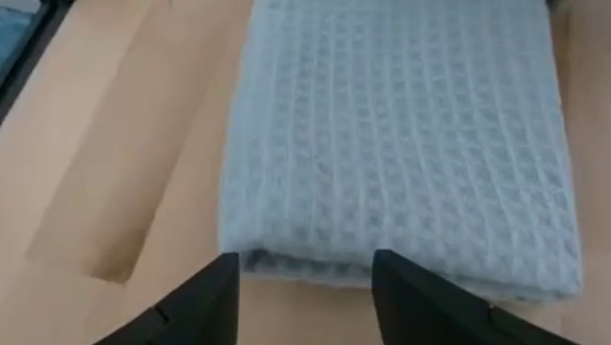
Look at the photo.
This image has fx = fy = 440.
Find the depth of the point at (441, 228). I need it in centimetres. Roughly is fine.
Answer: roughly 14 cm
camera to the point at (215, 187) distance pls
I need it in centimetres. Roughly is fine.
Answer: roughly 17 cm
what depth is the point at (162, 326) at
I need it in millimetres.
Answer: roughly 64 mm
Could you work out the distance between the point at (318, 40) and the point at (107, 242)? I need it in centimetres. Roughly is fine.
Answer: roughly 11 cm
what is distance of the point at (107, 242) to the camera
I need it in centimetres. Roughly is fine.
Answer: roughly 16 cm
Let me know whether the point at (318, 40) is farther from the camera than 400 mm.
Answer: nope
